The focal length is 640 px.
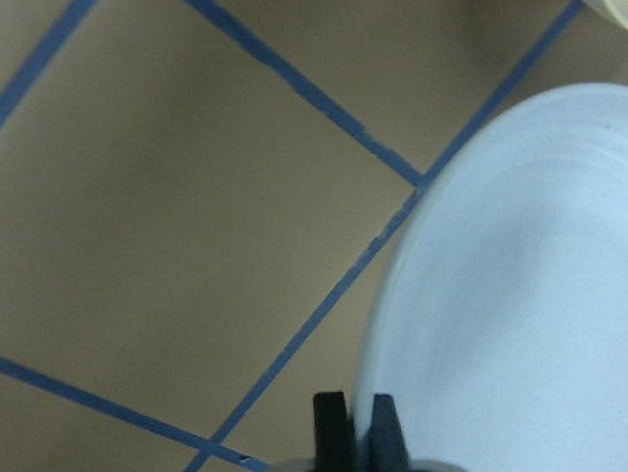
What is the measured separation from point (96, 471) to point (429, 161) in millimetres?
295

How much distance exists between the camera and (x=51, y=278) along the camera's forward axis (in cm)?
36.6

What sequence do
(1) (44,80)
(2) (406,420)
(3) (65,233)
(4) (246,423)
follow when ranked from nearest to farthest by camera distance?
(2) (406,420), (1) (44,80), (3) (65,233), (4) (246,423)

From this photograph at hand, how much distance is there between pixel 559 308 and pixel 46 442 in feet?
1.087

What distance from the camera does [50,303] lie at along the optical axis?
37.1 centimetres

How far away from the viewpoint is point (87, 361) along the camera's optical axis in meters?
0.393

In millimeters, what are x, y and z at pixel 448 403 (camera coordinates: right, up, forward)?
(39, -48, 188)

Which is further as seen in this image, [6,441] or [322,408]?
[6,441]

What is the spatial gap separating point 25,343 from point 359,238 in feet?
0.698

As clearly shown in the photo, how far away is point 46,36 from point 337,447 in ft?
0.875

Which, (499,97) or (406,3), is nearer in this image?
(406,3)

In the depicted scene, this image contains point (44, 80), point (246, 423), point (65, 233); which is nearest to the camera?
point (44, 80)

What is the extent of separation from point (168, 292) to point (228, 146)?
100mm

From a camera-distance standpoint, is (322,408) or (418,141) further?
(418,141)

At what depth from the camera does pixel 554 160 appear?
0.195 meters

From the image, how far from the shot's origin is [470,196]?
18.5 centimetres

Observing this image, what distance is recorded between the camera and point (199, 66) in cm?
34.5

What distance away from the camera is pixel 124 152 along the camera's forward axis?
35.3cm

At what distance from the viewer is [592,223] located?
20.6 cm

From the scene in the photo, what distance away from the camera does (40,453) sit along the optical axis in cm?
40.1

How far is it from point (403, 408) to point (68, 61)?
0.810 ft

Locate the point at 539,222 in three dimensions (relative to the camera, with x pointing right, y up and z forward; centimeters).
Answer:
(7.0, 0.4, 19.9)

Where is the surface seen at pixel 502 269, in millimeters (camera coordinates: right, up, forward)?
(57, -10, 195)
